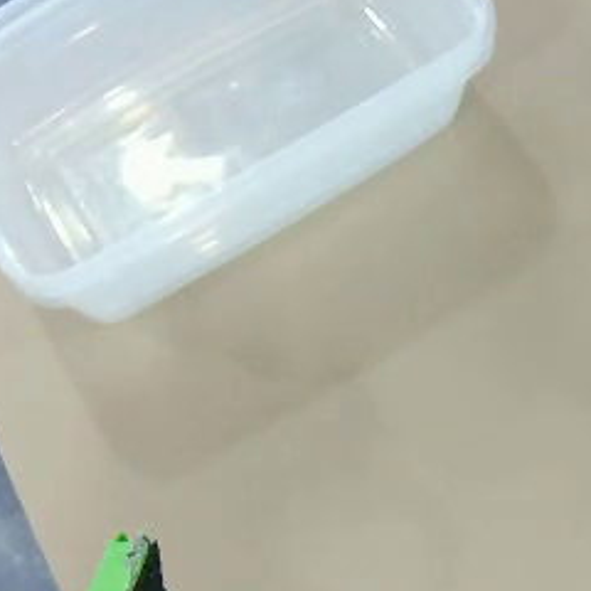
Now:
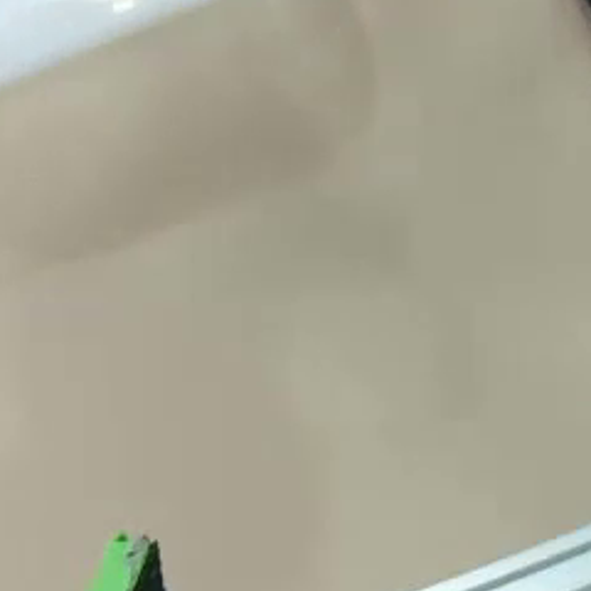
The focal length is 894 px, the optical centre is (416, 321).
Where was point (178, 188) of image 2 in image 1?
[419, 307]
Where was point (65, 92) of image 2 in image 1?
[301, 247]
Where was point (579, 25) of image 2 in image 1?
out of view
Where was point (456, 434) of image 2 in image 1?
out of view
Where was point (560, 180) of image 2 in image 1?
out of view
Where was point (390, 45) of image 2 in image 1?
[556, 161]
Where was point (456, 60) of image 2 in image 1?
out of view
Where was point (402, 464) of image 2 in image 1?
out of view
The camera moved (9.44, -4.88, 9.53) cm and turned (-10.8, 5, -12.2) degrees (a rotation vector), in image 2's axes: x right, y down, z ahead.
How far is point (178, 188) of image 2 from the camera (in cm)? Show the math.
Match in image 1: (419, 307)
Lens distortion: too large to triangulate
Depth ≈ 46.8 cm
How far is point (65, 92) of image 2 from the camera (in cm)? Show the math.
Match in image 1: (301, 247)
Lens distortion: too large to triangulate
Depth ≈ 46.5 cm
